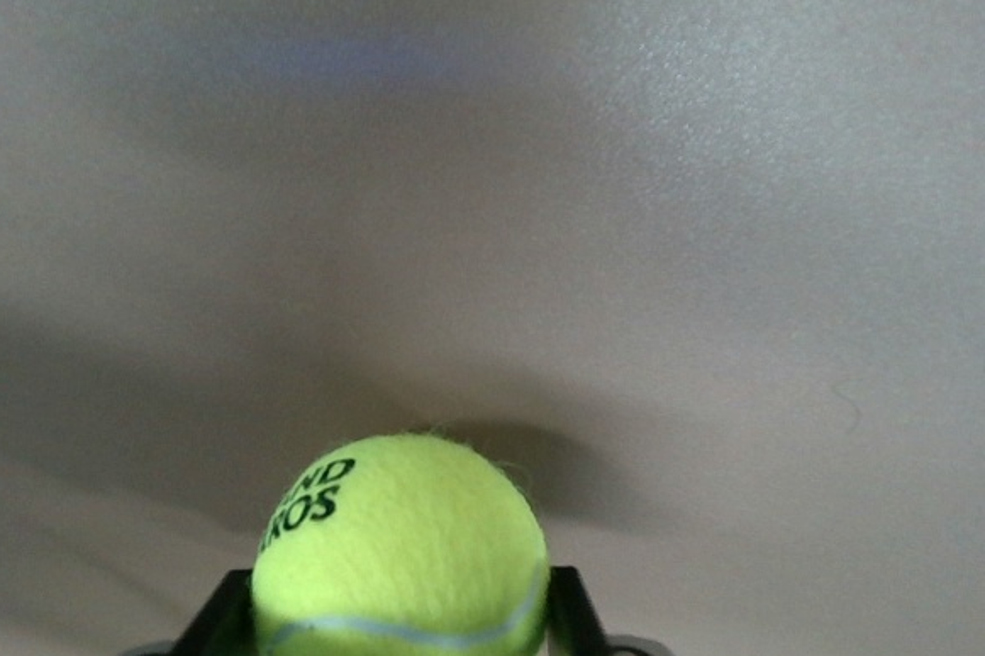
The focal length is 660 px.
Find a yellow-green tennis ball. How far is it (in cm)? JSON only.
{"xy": [399, 585], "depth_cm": 12.5}
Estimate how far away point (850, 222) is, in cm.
13.9
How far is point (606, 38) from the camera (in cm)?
12.7
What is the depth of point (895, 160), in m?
0.133
